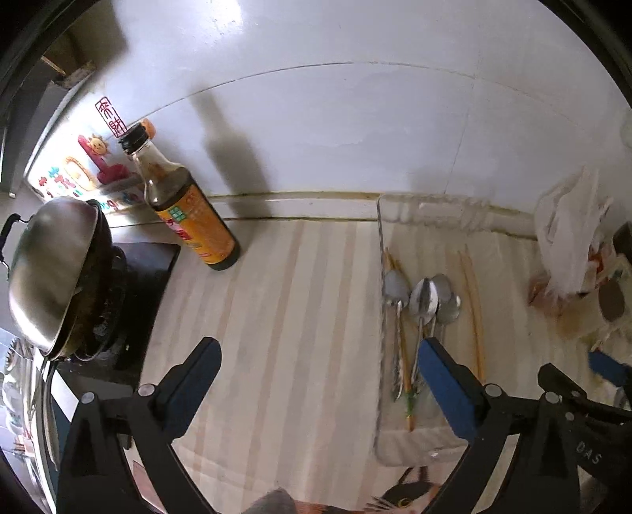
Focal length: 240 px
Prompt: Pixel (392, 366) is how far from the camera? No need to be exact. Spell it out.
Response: twenty-four centimetres

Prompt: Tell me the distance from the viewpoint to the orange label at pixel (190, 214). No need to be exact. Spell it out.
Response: twenty-three centimetres

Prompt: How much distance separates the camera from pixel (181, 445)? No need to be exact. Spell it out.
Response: twenty-one centimetres

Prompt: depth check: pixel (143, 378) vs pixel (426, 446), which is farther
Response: pixel (143, 378)

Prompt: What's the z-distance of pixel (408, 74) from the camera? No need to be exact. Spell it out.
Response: sixteen centimetres

